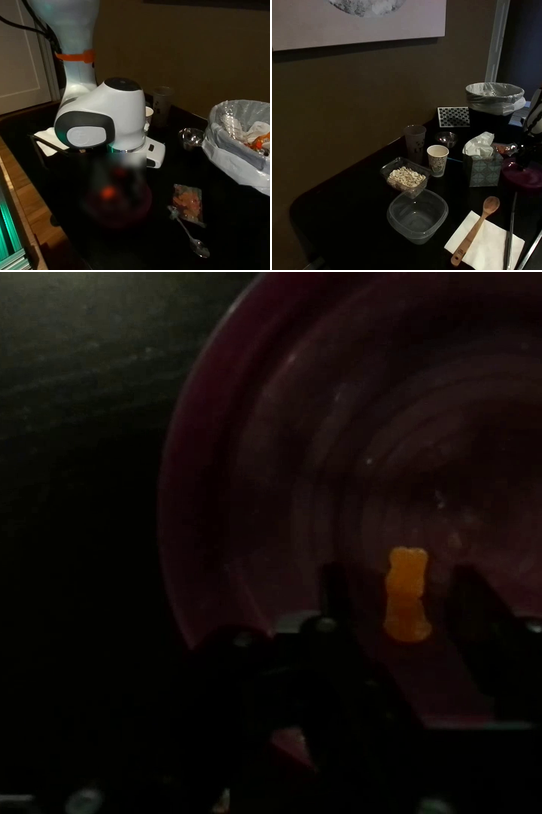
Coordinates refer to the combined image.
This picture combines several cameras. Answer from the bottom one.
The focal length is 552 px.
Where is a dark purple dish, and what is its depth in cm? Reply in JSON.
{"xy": [200, 460], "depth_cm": 15.1}
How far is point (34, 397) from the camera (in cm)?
15.7
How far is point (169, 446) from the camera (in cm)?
14.0
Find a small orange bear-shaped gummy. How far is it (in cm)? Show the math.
Location: (408, 596)
Opposite edges: (407, 548), (407, 643)
Size in the image = 643 - 548 = 95 px
Actual size ≈ 3.0 cm
Distance = focal length · actual size / size in the image = 552 · 3.0 / 95 = 17.4 cm
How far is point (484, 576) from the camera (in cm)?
17.3
